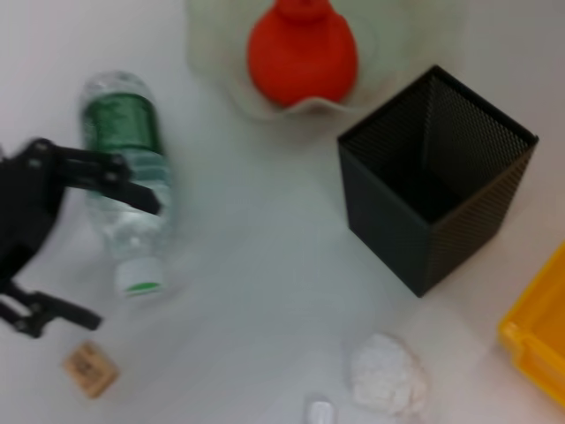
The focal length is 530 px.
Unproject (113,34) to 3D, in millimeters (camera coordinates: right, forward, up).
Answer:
(-167, 514, 170)

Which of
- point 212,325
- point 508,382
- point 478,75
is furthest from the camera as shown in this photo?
point 478,75

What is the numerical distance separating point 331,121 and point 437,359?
0.196 metres

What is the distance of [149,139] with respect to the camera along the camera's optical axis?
0.389m

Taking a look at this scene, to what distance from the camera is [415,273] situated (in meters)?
0.318

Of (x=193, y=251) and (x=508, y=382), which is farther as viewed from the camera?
(x=193, y=251)

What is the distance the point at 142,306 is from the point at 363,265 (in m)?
0.156

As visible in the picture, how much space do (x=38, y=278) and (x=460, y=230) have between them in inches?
11.93

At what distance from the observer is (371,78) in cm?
43.3

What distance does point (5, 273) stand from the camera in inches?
10.66

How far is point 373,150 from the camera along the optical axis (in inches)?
12.62

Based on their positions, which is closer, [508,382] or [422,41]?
[508,382]

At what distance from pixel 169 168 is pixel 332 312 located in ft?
0.522

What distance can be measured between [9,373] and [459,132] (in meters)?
0.335

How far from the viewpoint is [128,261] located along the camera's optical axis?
0.354 metres

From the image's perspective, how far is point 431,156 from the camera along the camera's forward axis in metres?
0.363

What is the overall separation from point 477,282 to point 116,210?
0.798 feet

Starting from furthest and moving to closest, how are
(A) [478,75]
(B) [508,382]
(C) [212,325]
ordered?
(A) [478,75]
(C) [212,325]
(B) [508,382]

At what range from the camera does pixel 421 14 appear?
0.437m

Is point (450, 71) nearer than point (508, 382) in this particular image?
No

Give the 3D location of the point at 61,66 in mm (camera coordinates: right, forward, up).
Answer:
(-213, 506, 138)

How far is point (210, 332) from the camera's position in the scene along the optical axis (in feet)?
1.175

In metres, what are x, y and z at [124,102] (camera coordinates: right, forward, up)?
(-0.120, 0.392, 0.080)
